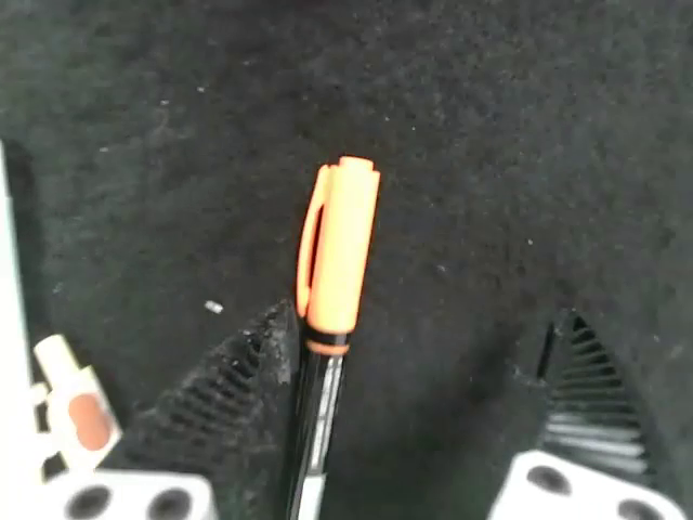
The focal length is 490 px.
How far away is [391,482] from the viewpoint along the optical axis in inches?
5.56

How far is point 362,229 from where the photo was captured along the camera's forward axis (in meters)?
0.119

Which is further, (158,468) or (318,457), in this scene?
(318,457)

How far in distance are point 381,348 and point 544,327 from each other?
0.046 m

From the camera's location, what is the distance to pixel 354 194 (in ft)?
0.383

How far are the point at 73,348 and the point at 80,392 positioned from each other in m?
0.012

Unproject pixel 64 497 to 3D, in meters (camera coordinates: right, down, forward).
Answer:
(-0.040, 0.036, 0.071)

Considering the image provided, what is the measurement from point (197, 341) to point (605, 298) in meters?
0.111

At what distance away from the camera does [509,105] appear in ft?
0.402

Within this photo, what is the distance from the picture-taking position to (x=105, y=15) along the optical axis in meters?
0.111

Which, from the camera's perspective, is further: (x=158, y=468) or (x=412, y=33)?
(x=412, y=33)

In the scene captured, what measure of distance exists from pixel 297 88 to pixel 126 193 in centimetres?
4.8

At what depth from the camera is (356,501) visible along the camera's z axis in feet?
0.463

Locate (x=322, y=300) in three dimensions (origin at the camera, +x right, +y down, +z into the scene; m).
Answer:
(-0.005, 0.012, 0.120)

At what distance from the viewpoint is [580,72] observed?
0.122 meters

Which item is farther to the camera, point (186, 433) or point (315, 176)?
point (315, 176)

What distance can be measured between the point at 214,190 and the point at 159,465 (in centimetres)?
6.4

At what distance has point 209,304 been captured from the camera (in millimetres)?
126

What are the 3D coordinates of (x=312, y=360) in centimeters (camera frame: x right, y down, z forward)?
(-0.7, 2.7, 12.2)

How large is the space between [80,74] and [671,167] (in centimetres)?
14.8

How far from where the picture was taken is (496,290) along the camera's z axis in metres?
0.133
